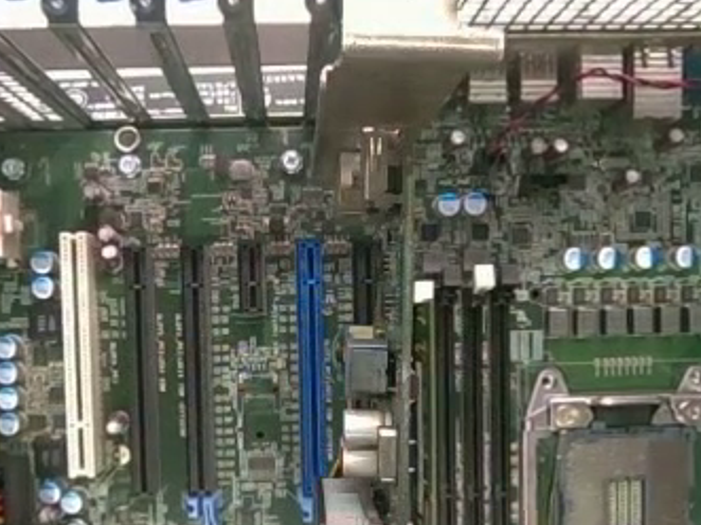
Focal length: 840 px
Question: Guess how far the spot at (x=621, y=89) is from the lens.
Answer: ~287 mm

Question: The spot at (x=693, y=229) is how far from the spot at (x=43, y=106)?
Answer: ~233 mm

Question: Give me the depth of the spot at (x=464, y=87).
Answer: ~305 mm

